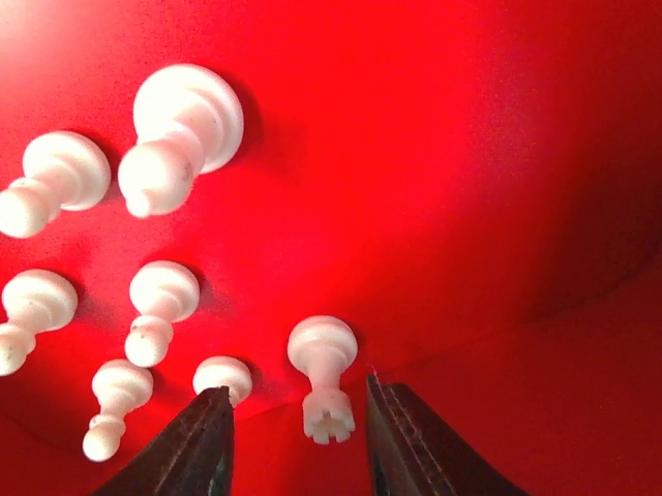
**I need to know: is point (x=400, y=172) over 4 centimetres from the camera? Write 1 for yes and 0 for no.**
1

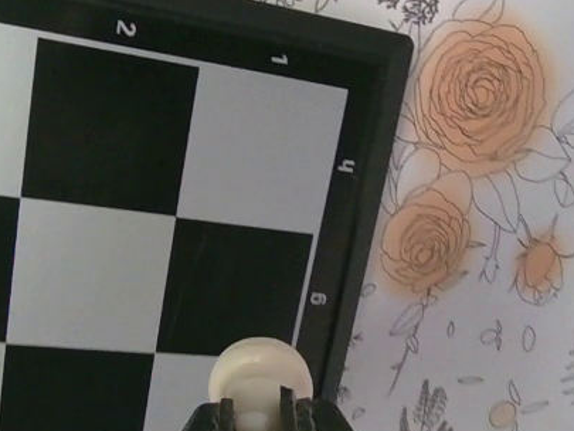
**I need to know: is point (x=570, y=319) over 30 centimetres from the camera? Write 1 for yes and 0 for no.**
0

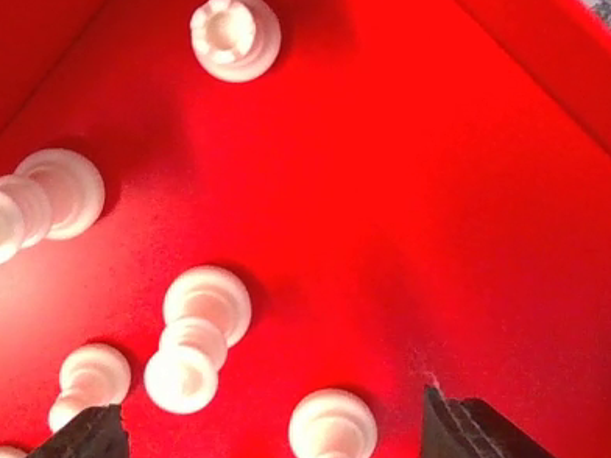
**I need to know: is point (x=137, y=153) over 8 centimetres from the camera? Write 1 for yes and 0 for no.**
1

